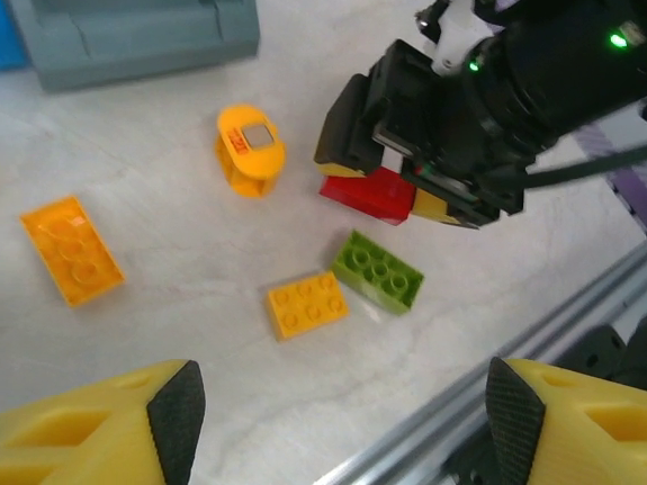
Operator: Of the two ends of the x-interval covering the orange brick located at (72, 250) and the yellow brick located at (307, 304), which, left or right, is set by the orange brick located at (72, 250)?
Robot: Left.
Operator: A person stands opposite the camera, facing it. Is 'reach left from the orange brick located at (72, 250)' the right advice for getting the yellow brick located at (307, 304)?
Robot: Yes.
